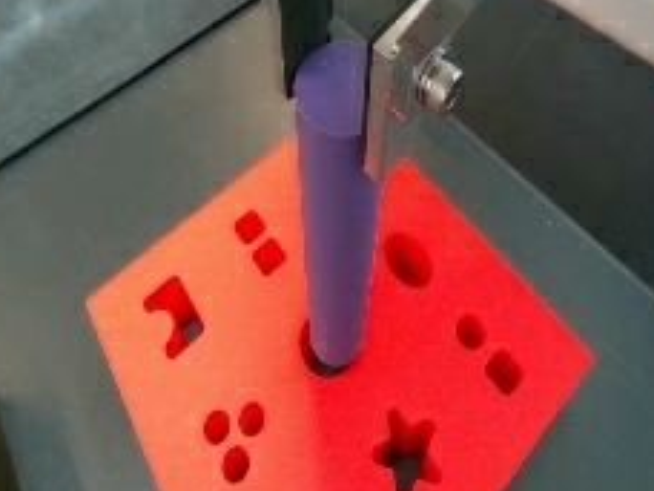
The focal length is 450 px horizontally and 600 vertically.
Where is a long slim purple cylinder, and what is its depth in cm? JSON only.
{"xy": [339, 202], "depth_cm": 16.3}
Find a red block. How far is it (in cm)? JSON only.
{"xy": [259, 460], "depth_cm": 24.5}
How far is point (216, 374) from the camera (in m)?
0.27
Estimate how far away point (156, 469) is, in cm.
24.5
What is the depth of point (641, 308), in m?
0.33
